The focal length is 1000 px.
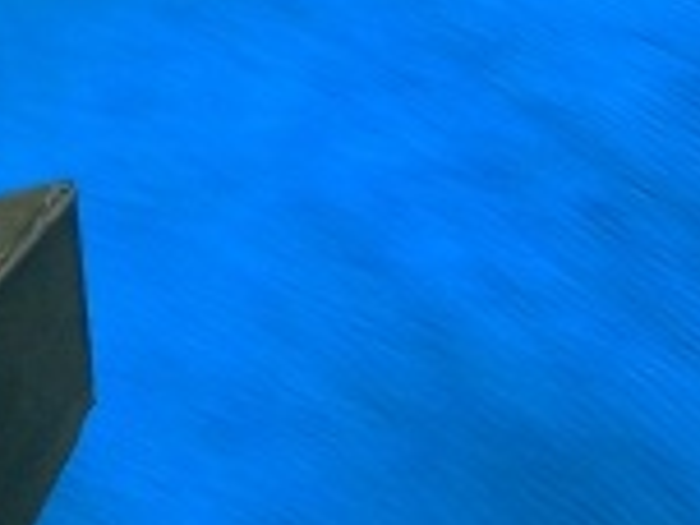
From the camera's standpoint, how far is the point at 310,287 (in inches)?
6.16

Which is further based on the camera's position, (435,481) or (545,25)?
(545,25)

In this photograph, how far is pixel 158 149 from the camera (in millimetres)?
169

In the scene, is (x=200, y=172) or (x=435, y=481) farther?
(x=200, y=172)

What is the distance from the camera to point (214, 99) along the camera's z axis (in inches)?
6.81

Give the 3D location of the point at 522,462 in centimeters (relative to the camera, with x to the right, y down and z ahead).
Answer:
(2.4, 2.8, 14.3)

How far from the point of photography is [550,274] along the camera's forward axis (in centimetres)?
15.4

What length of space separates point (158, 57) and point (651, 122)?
0.284 feet

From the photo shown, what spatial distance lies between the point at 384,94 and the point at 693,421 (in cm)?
7.3

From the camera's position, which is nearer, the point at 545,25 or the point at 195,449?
the point at 195,449

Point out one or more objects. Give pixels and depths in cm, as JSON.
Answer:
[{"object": "blue cloth", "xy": [522, 34], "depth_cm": 17.6}]

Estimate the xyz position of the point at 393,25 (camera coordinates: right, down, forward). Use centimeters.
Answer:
(0.8, -4.3, 17.8)

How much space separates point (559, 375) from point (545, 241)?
2.2cm

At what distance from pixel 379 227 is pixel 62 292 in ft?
0.245

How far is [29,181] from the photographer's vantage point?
6.57 inches

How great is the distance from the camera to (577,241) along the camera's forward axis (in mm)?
156

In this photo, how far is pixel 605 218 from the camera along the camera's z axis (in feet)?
0.517

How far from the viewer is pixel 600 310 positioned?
15.1 centimetres
